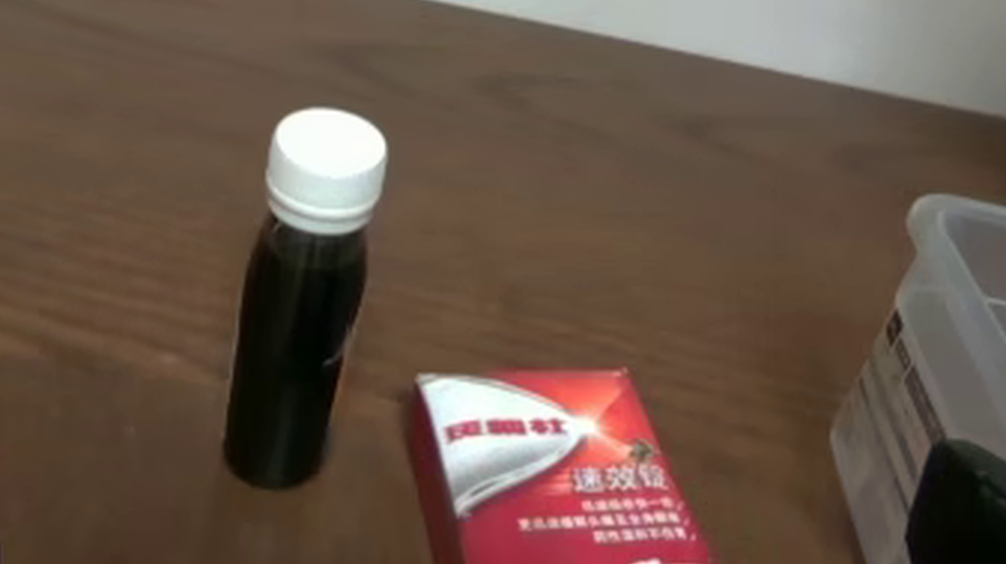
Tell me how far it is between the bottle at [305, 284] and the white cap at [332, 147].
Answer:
approximately 1.5 inches
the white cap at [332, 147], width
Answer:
approximately 1.1 inches
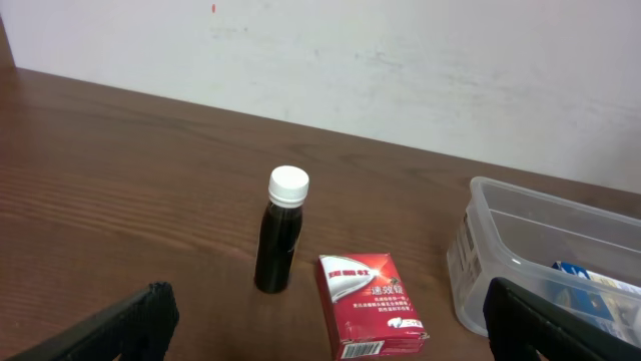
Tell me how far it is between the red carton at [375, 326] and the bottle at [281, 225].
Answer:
approximately 4.1 inches
